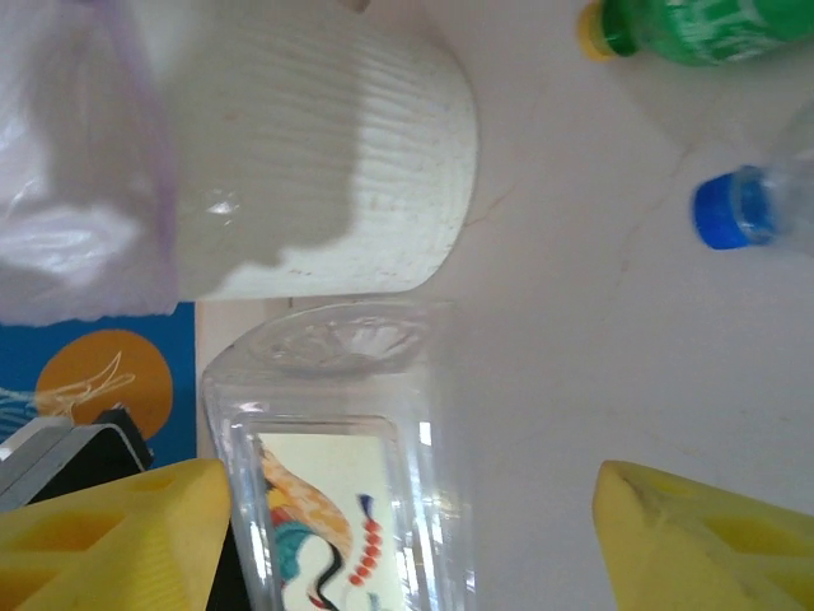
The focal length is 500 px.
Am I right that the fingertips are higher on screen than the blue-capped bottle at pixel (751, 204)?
No
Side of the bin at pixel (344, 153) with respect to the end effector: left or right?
left
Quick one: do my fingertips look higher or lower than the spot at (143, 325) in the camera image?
Lower
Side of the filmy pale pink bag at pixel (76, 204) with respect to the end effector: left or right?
left
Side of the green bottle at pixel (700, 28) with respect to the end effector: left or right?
right
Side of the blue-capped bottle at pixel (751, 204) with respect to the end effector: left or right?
right
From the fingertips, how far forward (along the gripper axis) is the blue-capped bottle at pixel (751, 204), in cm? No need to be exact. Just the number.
11
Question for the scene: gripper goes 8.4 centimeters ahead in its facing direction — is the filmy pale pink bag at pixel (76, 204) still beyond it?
Yes
